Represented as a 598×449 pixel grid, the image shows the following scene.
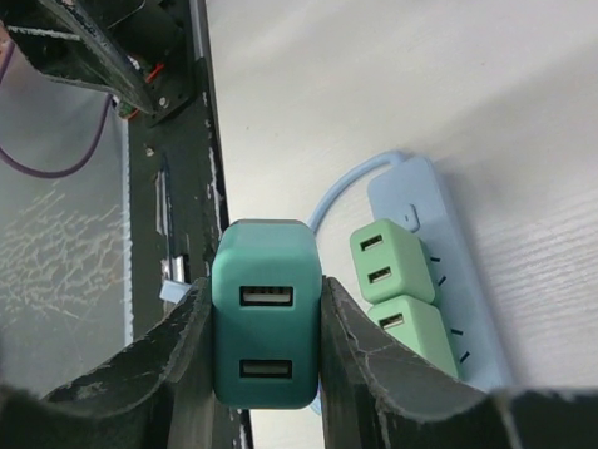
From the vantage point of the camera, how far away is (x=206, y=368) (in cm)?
9.6

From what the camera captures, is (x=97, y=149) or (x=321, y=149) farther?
(x=97, y=149)

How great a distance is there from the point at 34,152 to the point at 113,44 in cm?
61.9

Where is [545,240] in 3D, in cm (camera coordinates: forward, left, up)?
(29.8, -13.3, -0.8)

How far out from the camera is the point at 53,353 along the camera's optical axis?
546 mm

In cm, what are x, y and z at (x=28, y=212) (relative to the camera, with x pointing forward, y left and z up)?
(67.9, 34.9, 1.5)

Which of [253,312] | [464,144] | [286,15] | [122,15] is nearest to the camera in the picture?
[253,312]

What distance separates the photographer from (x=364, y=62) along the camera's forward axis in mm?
417

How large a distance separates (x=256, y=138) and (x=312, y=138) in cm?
6.2

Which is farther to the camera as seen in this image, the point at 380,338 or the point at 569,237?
the point at 569,237

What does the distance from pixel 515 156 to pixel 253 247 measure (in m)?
0.245

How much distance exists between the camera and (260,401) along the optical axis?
0.427 feet

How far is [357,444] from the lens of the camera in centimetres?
6.6

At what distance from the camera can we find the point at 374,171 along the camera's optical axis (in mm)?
381

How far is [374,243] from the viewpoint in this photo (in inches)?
10.91

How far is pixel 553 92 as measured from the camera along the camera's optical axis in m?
0.321

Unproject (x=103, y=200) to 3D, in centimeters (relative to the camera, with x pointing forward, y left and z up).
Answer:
(57.8, 21.3, 2.7)

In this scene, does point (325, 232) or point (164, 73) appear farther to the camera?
point (164, 73)

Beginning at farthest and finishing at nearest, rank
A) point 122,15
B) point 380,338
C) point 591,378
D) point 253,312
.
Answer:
1. point 591,378
2. point 122,15
3. point 253,312
4. point 380,338

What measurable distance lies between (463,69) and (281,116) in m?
0.154

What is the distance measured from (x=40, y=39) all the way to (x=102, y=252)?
0.364 m

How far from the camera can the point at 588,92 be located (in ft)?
1.014

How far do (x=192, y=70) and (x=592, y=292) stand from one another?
1.363ft
